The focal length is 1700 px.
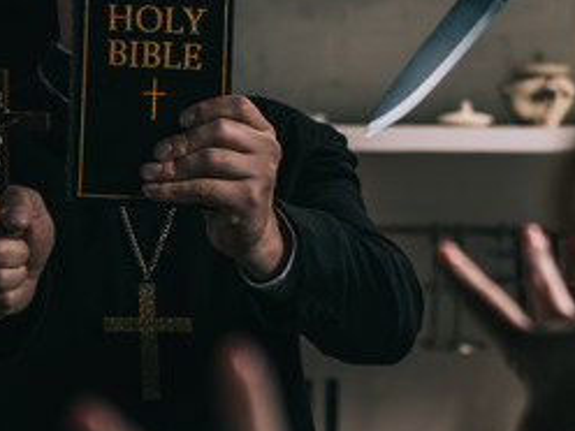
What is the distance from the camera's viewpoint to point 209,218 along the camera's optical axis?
1423 millimetres

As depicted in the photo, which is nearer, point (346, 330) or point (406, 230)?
point (346, 330)

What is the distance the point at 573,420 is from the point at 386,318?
0.99 metres

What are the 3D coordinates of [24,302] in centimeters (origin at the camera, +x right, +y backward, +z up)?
(-21, -136, -7)

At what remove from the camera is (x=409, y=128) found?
3048 millimetres

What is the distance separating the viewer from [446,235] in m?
3.37

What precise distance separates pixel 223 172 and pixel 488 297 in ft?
2.31

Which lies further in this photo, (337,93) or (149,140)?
(337,93)

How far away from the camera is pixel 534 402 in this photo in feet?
2.11

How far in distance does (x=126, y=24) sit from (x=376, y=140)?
1709 millimetres

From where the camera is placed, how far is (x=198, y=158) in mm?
1350

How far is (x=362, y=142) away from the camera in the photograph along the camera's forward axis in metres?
2.95

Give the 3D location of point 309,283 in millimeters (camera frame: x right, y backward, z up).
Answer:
(19, -1474, -59)

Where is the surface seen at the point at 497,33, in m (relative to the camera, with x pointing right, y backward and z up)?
(0.41, -3.39, 0.36)

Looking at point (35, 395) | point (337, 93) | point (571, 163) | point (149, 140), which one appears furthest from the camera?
point (337, 93)

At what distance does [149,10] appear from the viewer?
4.48 feet

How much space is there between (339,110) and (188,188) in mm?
2007

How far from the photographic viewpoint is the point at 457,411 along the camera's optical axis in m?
3.39

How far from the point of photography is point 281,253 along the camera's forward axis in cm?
145

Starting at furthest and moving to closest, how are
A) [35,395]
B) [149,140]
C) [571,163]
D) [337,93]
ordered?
[337,93], [35,395], [149,140], [571,163]

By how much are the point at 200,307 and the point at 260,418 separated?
1.19m

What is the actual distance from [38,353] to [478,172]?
1860 millimetres

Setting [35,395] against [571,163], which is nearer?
[571,163]
